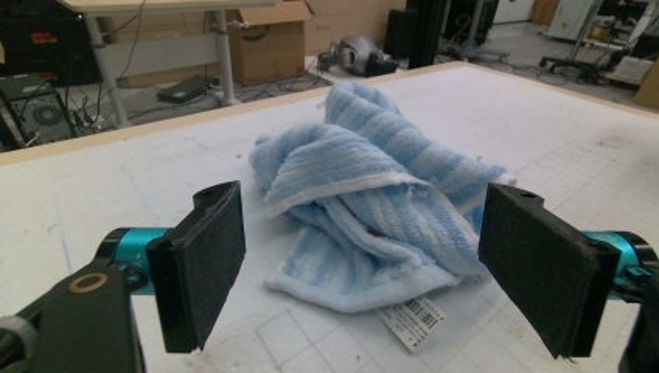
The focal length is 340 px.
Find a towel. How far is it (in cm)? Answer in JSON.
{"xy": [383, 191], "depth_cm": 19.6}
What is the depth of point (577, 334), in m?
0.065
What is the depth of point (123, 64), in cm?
160.2
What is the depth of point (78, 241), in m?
0.220
